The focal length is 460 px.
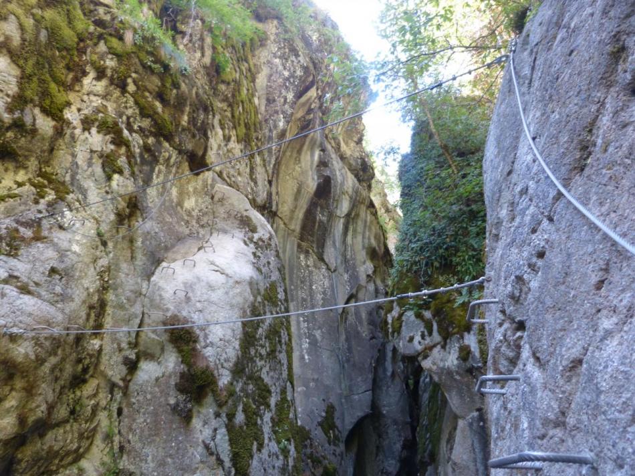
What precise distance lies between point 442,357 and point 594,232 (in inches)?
266

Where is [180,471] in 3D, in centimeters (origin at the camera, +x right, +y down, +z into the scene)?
(-147, 251, 499)

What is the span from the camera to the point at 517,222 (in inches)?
132

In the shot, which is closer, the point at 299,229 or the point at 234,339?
the point at 234,339

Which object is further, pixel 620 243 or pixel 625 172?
pixel 625 172

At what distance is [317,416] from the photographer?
34.4 feet

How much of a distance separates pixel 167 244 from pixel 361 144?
11.5 m

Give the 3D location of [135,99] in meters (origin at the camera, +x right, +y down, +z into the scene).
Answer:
(-2.66, -2.03, 6.80)

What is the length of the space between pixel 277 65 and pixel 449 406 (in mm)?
8910

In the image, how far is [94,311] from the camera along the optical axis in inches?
219

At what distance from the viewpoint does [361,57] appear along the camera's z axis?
32.0ft

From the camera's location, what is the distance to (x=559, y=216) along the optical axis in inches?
100

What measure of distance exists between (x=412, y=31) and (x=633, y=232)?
307 inches

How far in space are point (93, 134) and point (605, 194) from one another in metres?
5.98

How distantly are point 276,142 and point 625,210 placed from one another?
9.82 metres

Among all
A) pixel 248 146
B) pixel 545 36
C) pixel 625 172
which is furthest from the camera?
pixel 248 146

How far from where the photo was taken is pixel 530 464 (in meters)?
2.04

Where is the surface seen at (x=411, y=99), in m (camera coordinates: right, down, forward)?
(2.38, -3.51, 11.77)

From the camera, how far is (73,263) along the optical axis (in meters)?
5.38

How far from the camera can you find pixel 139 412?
5324mm

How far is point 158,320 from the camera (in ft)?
19.0

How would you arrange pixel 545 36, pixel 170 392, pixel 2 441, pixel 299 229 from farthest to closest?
pixel 299 229 → pixel 170 392 → pixel 2 441 → pixel 545 36

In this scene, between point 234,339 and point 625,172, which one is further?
point 234,339
